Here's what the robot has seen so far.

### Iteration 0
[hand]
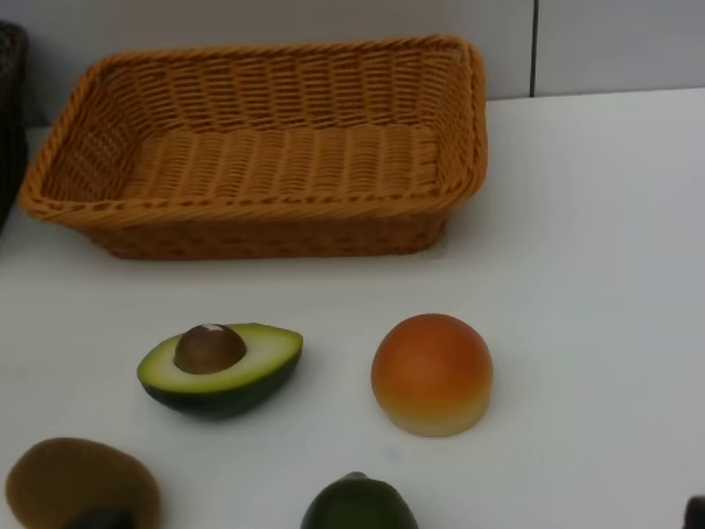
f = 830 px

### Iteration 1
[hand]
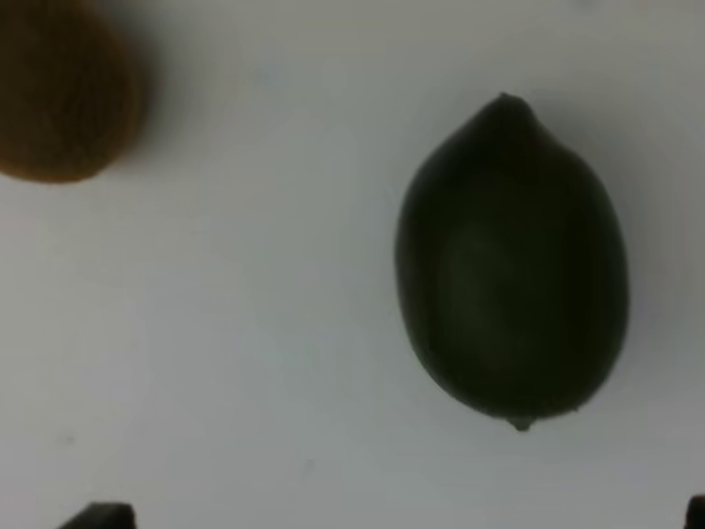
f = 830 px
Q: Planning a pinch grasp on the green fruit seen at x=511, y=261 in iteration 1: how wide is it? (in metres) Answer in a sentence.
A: The width across the green fruit seen at x=511, y=261 in iteration 1 works out to 0.071 meters.
